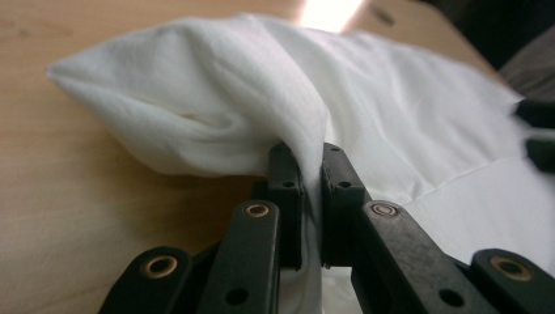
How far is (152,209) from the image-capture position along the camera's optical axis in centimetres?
13.0

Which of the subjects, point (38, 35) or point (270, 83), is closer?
point (270, 83)

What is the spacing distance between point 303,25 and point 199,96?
22.3 cm

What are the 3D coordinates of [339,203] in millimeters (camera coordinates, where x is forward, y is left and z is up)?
(79, -17, -13)

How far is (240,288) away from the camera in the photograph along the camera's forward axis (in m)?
0.05

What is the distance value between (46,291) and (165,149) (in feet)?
0.21

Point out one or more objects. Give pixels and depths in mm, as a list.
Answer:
- white cloth [216, 110]: 107 mm

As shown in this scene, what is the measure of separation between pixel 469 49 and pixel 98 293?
65.0cm

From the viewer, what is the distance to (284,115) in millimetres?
98

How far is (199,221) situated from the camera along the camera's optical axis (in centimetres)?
13.6

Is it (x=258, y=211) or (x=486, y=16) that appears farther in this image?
(x=486, y=16)

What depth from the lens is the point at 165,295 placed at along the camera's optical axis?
5.1 centimetres

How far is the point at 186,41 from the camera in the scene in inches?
4.27

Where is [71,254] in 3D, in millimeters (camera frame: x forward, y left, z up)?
(108, 79, -37)

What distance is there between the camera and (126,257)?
0.12m

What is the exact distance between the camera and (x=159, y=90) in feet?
0.34

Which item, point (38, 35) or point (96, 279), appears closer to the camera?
point (96, 279)

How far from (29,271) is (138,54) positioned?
0.290 feet
